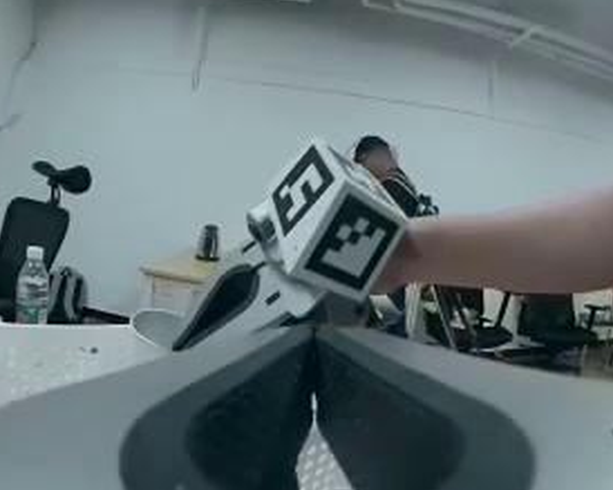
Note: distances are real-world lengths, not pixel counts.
From point (390, 43) to point (461, 182) it is 135 cm.
Point (90, 106) lies at a distance from point (12, 206) of about 153 cm.
The depth of point (461, 182) is 266 cm.
Comparing point (12, 206) and point (90, 106), the smaller distance from the camera belongs to point (12, 206).
Looking through the camera, point (168, 186) is about 252 cm away.
In this photo, of point (220, 276) and point (569, 184), the one closer to the camera is point (220, 276).
Point (390, 43) appears at a camera distance of 249 cm.
